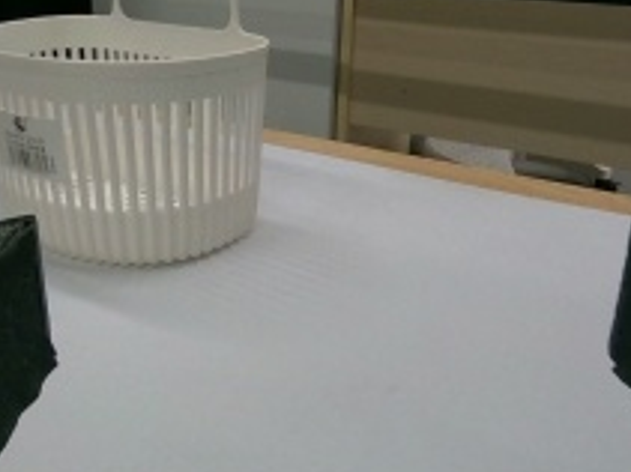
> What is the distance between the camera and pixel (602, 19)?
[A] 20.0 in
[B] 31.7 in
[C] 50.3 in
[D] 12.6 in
C
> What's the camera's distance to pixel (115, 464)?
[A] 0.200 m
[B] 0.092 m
A
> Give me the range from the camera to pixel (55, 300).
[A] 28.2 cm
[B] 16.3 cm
A
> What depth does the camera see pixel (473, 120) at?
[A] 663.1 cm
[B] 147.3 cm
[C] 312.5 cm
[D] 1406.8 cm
B
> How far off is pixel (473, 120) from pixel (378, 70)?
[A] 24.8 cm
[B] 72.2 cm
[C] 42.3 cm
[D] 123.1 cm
A
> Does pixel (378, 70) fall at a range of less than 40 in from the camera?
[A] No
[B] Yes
A
